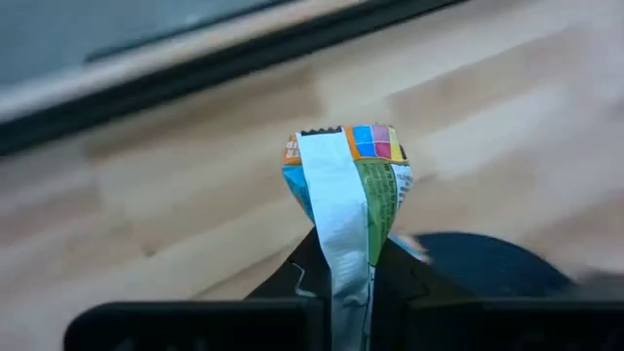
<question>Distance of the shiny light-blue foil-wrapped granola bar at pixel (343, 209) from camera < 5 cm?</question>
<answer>nope</answer>
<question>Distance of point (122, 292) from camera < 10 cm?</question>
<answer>nope</answer>
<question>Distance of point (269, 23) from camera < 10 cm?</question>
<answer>nope</answer>
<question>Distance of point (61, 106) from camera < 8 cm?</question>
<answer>nope</answer>
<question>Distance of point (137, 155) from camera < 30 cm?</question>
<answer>yep</answer>
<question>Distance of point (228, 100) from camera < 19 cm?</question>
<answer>nope</answer>
